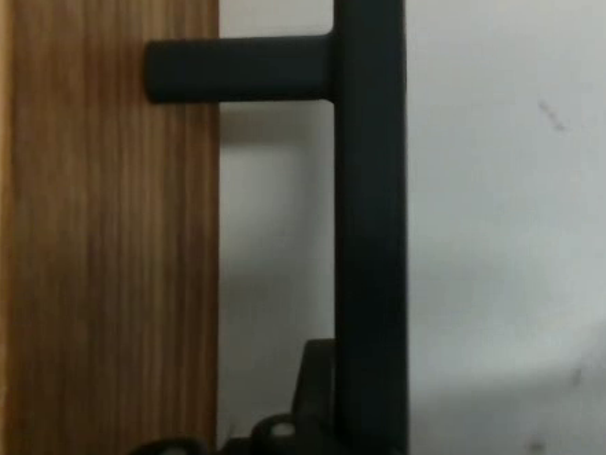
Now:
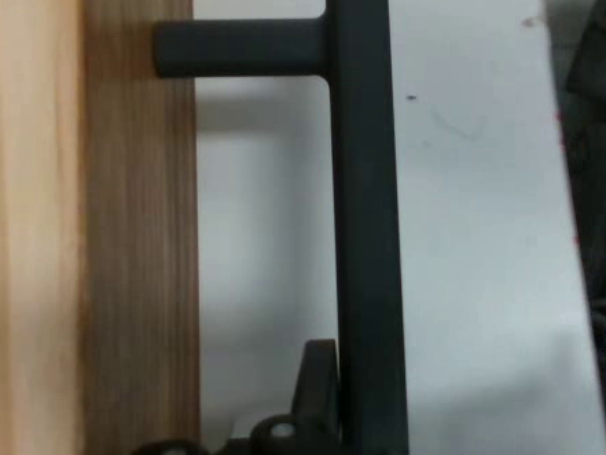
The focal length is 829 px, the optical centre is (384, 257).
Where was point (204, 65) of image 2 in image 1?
moved
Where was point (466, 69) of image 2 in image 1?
out of view
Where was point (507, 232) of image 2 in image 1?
out of view
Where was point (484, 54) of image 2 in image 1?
out of view
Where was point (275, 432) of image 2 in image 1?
on the gripper
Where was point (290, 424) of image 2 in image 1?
on the gripper
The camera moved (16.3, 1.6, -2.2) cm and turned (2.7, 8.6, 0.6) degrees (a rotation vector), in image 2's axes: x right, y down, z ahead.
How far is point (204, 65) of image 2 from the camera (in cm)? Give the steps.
In image 1: it moved, so can't triangulate
Estimated depth ≈ 18.3 cm
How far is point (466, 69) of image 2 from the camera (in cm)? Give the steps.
In image 1: out of view, so can't triangulate
Estimated depth ≈ 26.5 cm
